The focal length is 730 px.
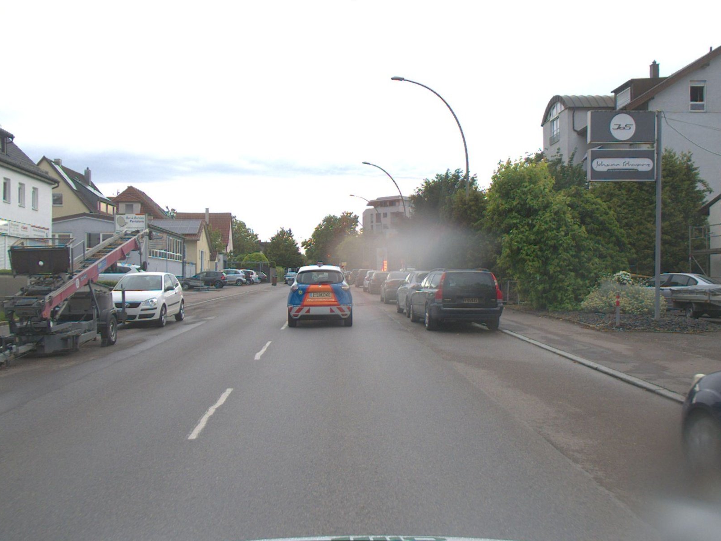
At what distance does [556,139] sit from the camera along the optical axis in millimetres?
49807

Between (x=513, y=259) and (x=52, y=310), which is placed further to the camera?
(x=513, y=259)

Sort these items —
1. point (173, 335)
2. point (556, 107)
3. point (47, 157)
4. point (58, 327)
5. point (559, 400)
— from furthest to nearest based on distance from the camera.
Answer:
1. point (47, 157)
2. point (556, 107)
3. point (173, 335)
4. point (58, 327)
5. point (559, 400)

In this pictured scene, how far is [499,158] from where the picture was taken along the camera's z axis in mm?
23987

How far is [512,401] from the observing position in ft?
27.0

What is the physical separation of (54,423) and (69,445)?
1140 mm

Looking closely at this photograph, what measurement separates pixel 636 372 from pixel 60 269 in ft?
34.2

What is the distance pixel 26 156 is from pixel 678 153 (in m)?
40.8

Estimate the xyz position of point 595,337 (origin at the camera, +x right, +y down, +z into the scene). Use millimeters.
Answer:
(4939, 1342, 15335)

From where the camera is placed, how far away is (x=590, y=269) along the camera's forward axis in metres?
22.6

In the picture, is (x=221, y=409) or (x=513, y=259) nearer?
(x=221, y=409)

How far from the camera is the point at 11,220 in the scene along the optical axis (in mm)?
42110

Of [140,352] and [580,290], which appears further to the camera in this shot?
[580,290]

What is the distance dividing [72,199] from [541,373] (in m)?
70.6

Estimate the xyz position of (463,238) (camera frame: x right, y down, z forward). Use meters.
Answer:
(4.58, -1.35, 32.30)

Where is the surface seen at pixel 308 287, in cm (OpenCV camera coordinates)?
(-129, 41, 1825)

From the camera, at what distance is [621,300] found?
19680mm

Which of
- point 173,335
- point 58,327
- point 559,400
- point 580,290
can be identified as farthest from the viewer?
point 580,290

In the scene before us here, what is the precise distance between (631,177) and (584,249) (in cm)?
541

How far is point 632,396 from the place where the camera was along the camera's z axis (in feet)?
29.1

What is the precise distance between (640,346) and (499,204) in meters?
11.0

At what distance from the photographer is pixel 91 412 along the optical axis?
309 inches

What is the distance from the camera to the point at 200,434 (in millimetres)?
6631
